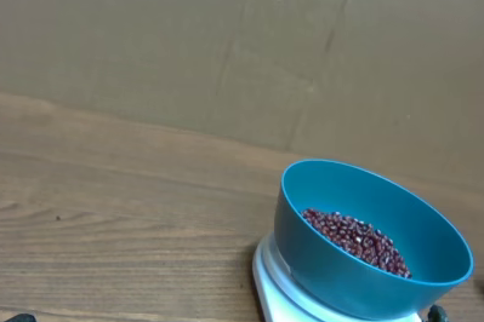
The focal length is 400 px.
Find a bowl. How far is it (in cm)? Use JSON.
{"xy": [328, 185], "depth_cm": 40.6}
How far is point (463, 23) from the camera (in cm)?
61.8
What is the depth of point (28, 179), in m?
0.40
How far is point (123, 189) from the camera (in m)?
0.43
